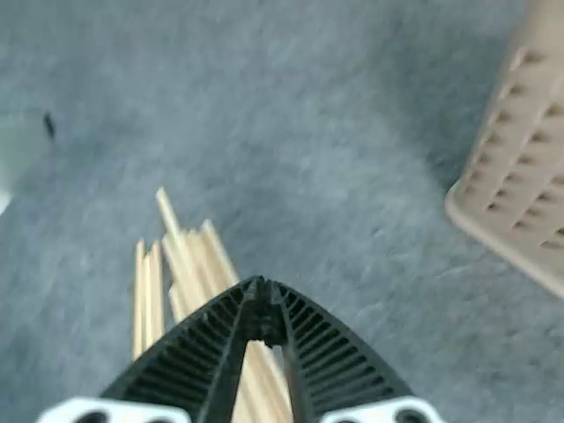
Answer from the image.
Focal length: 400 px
Is the point at (263, 365) less than 10 centimeters from the camera?
(a) No
(b) Yes
a

Is the point at (321, 174) less than 40 centimeters from the camera?
(a) Yes
(b) No
a

Is the point at (345, 15) less than 16 centimeters from the camera?
(a) No
(b) Yes
a

Is the point at (59, 321) less than 50 centimeters from the camera?
(a) Yes
(b) No
a

Is the point at (515, 107) less than 8 centimeters from the camera?
(a) Yes
(b) No
b

Is the point at (455, 137) less than 20 centimeters from the camera?
(a) No
(b) Yes
a

Let me know the depth of the point at (92, 164).
(a) 91.6 centimeters
(b) 30.2 centimeters
(c) 52.6 centimeters
(d) 17.3 centimeters
b

